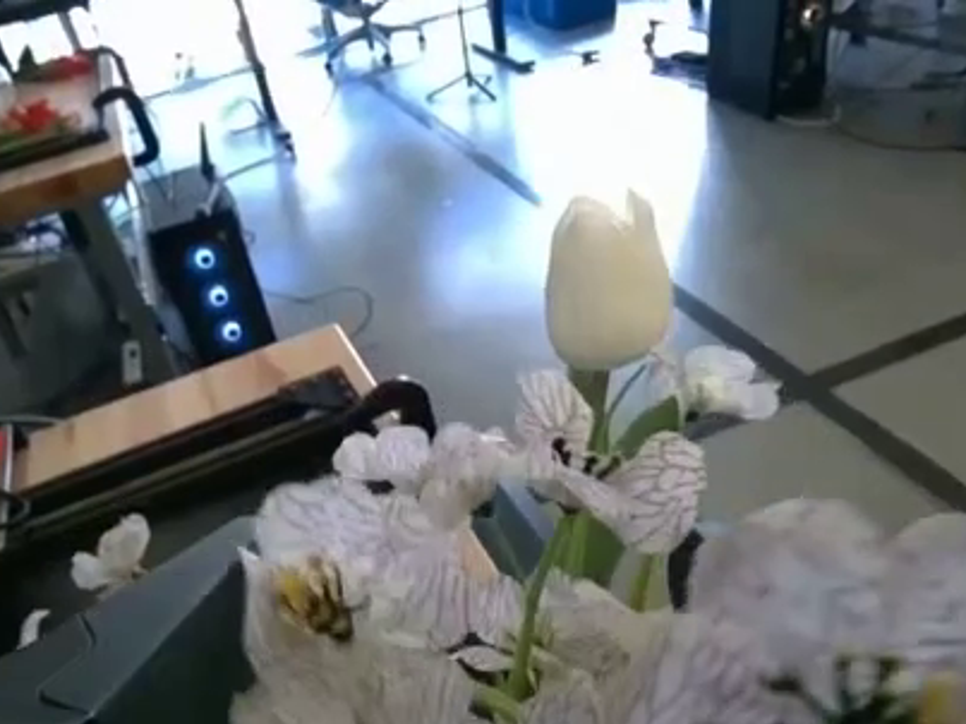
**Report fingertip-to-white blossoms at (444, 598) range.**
That's about 0.3 inches.

